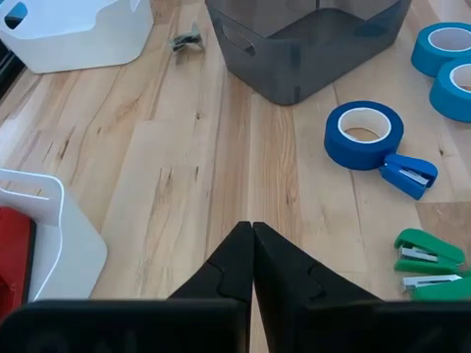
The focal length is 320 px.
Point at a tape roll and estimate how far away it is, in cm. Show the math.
Pixel: (357, 155)
Edges: (326, 131), (400, 139)
Size in pixels = √((400 - 326)² + (139 - 131)²) = 74 px
True size ≈ 5.8 cm
Depth = focal length × true size / size in pixels = 320 × 5.8 / 74 = 25.1 cm
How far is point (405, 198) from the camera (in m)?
0.249
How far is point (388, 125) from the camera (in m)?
0.266
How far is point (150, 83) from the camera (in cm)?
40.2
